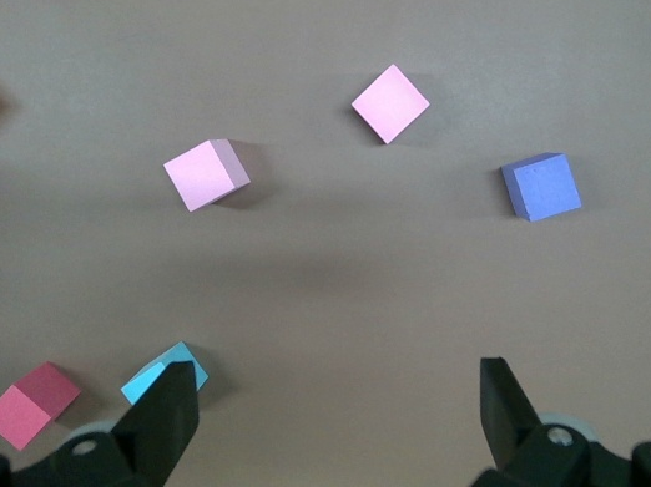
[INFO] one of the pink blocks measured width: 77 mm
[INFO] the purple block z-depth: 515 mm
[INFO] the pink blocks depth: 521 mm
